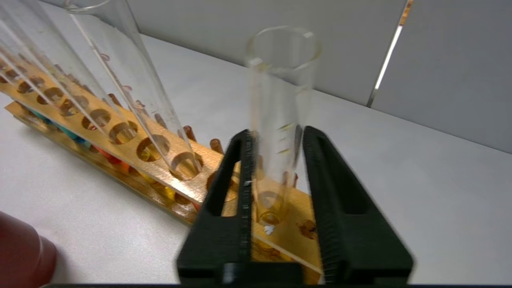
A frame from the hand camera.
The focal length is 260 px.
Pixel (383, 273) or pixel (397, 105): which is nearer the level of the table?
pixel (397, 105)
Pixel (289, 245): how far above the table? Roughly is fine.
86 mm
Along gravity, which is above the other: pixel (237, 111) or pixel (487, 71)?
pixel (487, 71)
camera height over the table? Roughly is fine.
224 mm
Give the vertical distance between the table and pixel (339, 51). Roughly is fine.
60 mm
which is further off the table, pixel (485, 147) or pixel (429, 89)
pixel (429, 89)
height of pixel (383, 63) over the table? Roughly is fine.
60 mm
